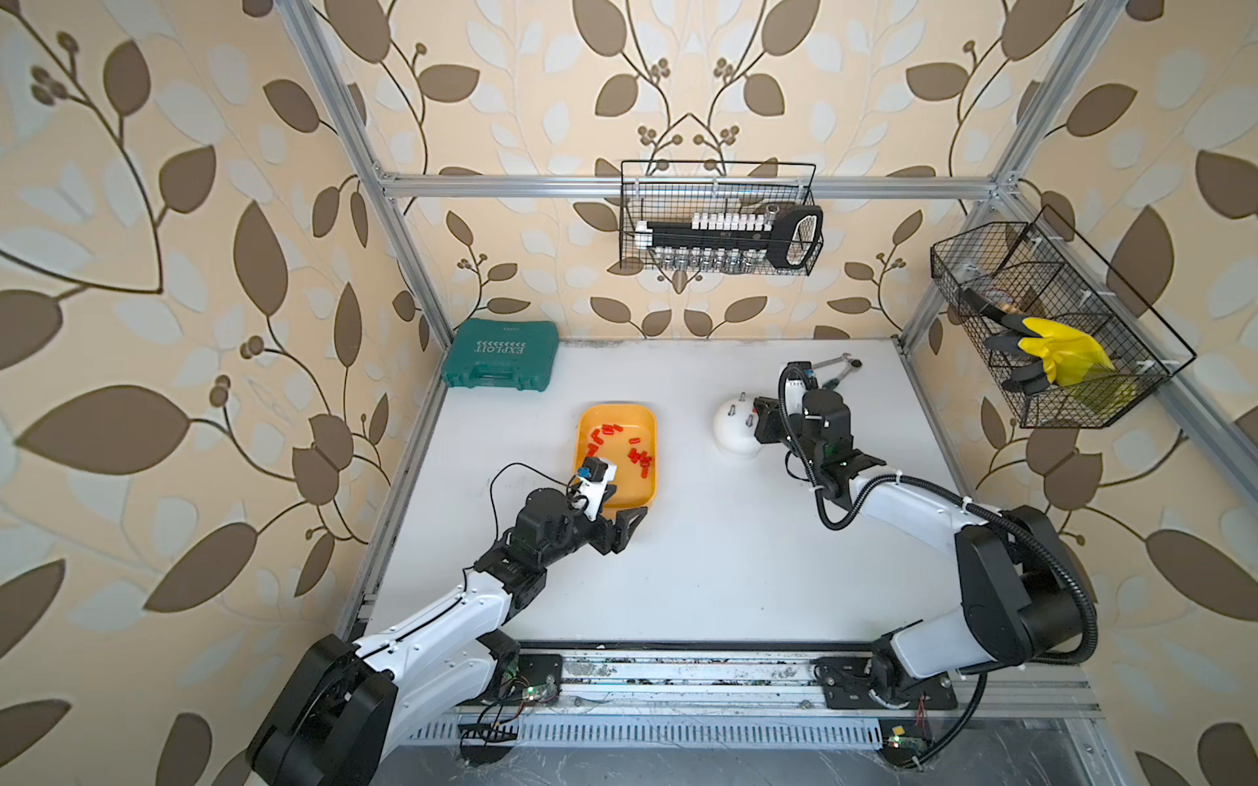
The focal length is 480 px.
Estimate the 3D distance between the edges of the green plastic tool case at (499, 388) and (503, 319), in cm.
18.9
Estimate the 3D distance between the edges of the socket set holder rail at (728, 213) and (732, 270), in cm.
10.8
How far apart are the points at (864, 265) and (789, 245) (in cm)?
33.4
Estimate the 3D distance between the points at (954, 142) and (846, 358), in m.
0.490
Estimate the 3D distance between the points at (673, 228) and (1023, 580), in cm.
68.0
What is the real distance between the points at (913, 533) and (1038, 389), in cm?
28.1
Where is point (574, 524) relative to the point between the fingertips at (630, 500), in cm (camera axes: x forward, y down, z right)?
-10.4, 1.2, -7.9
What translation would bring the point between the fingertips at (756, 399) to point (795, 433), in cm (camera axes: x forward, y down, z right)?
-13.2, 5.2, 3.3
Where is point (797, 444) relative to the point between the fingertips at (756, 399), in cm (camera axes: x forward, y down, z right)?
-14.6, 6.7, 3.1
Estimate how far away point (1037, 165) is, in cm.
87.8
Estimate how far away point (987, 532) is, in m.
0.464
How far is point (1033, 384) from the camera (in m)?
0.651
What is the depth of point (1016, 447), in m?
0.914
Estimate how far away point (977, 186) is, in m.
0.928
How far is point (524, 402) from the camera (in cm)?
111.6
